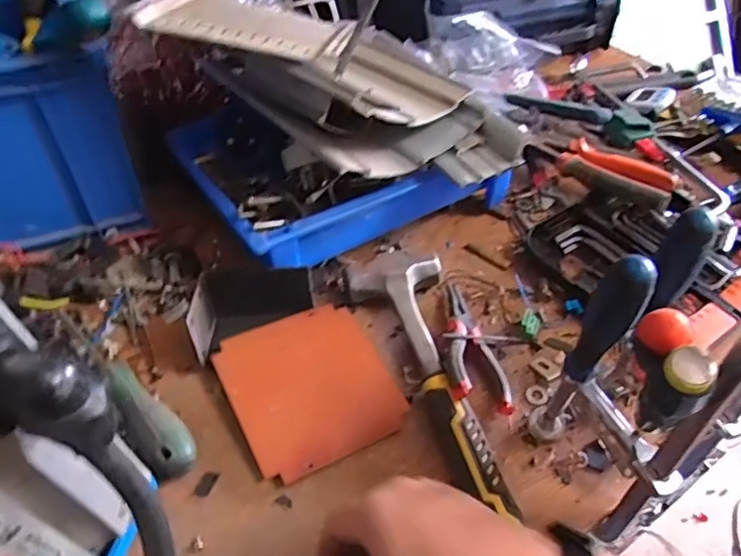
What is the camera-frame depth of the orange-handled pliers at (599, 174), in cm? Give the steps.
Opposite edges: (525, 147), (674, 192)
Real size across the line of sight: about 18.2 cm
Apparent size = sqrt((674 - 525)^2 + (192 - 147)^2) = 156 px
Focal length: about 590 px
Depth = focal length * real size / apparent size = 590 * 18.2 / 156 = 68.8 cm
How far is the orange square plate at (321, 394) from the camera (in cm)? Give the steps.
Opposite edges: (236, 421), (380, 354)
Real size across the line of sight: about 13.4 cm
Apparent size = sqrt((380 - 236)^2 + (421 - 354)^2) = 159 px
Depth = focal length * real size / apparent size = 590 * 13.4 / 159 = 49.7 cm
